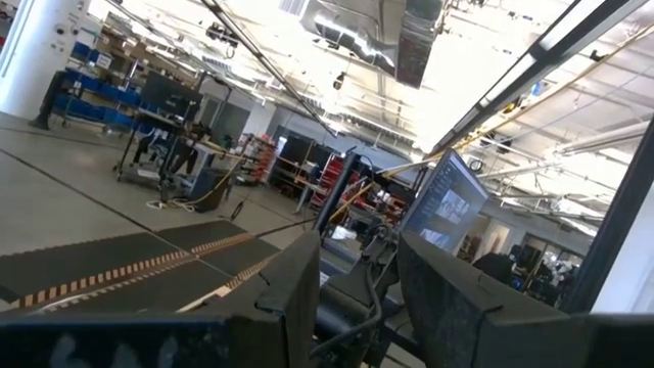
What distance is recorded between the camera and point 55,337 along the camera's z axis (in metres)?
0.04

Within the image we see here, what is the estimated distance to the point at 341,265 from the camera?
1.44 meters

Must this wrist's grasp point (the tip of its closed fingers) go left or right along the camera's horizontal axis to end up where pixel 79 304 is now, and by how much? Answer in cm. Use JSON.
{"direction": "left", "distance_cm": 169.4}

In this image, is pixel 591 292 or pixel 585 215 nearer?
pixel 591 292

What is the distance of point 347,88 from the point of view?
5.91 meters

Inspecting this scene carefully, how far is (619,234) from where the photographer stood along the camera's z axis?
0.67 meters

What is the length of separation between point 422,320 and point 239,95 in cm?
645.4

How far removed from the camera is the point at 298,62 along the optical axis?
5878 mm

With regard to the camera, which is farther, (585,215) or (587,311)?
(585,215)

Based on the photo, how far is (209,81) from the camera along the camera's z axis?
599.3cm

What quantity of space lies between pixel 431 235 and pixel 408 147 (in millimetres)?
4670

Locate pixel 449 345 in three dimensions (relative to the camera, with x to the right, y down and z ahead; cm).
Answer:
(2.6, 3.4, 7.0)

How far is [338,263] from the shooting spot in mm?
1464

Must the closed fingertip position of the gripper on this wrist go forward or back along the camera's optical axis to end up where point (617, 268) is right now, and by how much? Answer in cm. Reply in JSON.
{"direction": "forward", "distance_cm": 55.5}

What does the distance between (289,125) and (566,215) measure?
198.51 inches

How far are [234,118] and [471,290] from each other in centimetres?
637.0

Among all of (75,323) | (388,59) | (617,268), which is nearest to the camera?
(75,323)

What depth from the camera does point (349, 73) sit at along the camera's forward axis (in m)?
5.78

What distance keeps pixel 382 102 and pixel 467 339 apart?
20.140 ft

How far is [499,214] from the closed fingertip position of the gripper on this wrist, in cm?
636.7

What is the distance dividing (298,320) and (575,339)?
0.159ft

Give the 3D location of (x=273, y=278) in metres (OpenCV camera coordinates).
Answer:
(-0.012, 0.020, 0.072)

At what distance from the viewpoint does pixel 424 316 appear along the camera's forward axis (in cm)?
8.3

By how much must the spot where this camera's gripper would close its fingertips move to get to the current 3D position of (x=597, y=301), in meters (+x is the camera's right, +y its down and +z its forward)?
(0.547, 0.216, 0.572)

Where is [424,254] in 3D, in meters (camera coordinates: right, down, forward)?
(0.024, 0.017, 0.085)

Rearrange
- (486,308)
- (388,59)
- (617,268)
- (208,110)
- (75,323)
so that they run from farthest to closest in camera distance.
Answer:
(208,110), (388,59), (617,268), (486,308), (75,323)
